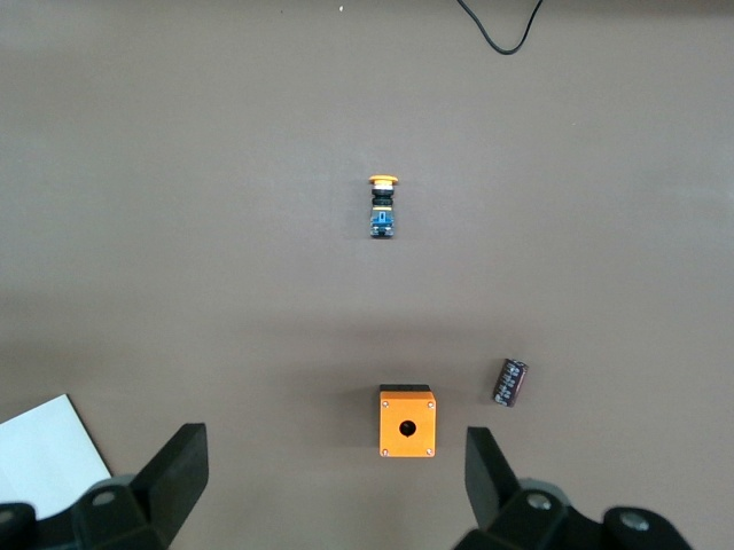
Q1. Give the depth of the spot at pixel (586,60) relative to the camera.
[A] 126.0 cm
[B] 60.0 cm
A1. B

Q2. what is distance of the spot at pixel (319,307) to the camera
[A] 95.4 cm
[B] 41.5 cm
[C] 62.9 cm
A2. C

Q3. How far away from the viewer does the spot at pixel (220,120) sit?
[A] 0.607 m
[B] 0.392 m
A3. A

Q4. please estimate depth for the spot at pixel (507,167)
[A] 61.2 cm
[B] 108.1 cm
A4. A

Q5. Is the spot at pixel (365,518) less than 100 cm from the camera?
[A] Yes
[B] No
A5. A

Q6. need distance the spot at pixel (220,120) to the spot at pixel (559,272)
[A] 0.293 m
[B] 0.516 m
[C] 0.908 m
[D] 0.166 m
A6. B

